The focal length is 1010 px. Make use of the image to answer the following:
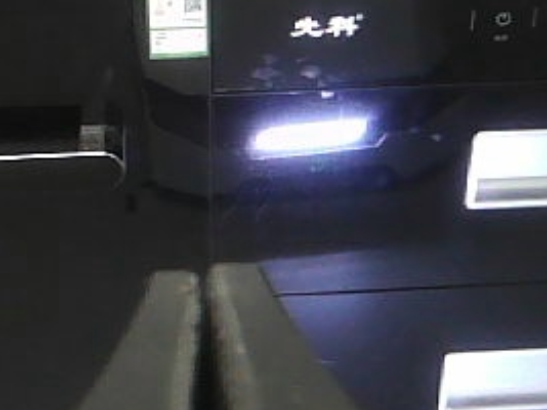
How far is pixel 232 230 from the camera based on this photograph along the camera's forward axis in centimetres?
84.7

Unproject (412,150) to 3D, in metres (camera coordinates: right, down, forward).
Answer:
(0.109, -0.043, 0.820)

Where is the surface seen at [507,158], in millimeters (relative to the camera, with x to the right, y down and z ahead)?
(185, -38, 836)

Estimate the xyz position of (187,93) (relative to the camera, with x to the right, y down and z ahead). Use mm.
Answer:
(-65, -83, 764)

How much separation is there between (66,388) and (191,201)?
23.1 cm

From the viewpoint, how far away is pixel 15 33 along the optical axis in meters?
0.708

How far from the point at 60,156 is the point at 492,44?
1.103 ft

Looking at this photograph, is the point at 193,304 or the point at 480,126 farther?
the point at 480,126

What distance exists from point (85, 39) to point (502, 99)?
1.057 feet

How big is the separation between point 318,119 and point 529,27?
16.9 centimetres

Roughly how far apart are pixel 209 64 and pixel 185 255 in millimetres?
184

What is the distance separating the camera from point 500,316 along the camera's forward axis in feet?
3.125

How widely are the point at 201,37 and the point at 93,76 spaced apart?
0.085m

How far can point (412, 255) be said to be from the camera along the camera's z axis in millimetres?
892

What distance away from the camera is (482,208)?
2.831ft

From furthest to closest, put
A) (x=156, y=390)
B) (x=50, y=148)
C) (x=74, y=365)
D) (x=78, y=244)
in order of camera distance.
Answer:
(x=74, y=365) → (x=78, y=244) → (x=50, y=148) → (x=156, y=390)

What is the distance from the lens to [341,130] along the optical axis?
2.626 feet

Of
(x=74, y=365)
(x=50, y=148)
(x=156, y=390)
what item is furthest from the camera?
(x=74, y=365)

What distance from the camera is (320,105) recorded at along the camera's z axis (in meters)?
0.784

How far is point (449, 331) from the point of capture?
95.8cm

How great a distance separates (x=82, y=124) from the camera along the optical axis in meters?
0.763

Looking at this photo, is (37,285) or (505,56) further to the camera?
(37,285)

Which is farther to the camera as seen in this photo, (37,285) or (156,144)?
(37,285)
